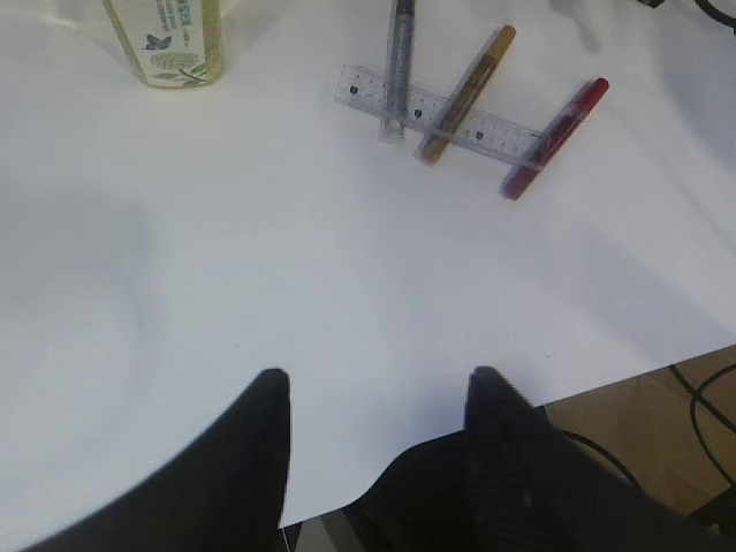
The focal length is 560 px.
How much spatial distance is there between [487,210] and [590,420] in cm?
105.1

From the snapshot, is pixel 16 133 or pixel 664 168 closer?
pixel 16 133

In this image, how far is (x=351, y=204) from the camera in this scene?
0.41 meters

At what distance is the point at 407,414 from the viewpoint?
0.41m

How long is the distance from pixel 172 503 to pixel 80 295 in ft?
1.11

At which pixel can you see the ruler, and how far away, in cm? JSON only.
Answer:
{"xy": [438, 111], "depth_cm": 42.1}

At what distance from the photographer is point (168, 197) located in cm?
38.5

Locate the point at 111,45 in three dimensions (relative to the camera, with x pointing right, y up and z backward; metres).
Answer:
(-0.174, 0.156, -0.384)

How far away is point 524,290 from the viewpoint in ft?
1.44

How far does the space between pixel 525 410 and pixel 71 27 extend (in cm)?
40.7

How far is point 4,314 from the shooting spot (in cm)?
36.0

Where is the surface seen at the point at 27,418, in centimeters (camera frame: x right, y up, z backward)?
(-21.2, -8.9, -35.9)

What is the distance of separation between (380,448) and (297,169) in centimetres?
20.7

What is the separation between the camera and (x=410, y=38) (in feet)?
1.38

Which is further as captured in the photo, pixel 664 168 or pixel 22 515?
pixel 664 168

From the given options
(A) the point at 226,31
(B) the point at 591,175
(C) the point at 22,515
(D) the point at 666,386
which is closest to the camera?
(C) the point at 22,515

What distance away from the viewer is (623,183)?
46.2cm

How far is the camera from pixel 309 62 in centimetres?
41.2
